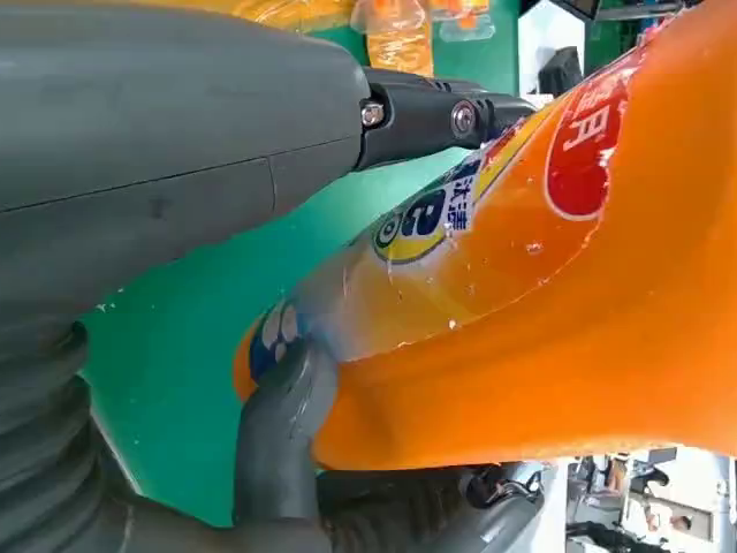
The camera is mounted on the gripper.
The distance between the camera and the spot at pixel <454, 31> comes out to 55.4 centimeters.
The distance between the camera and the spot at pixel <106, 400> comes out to 29.8 centimeters.
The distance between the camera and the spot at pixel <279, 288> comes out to 40.6 centimeters.
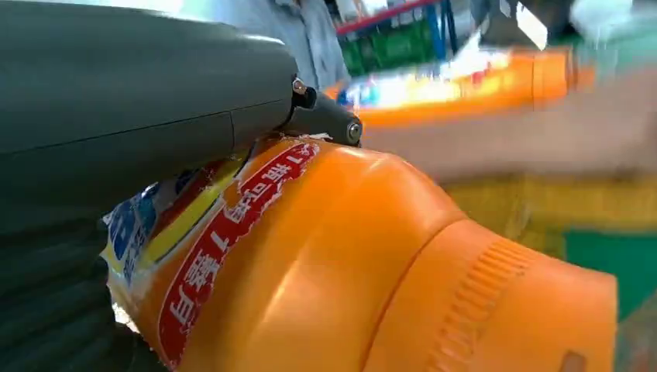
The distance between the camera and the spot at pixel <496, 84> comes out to 25.5 centimeters.
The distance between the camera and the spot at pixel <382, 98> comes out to 31.5 centimeters.
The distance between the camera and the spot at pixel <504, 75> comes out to 25.5 centimeters.
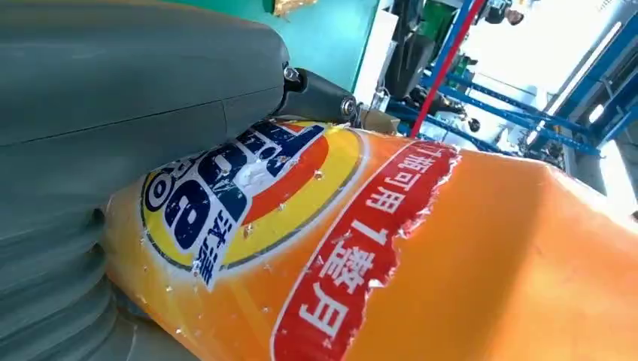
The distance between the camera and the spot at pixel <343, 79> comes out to 79.3 centimeters.
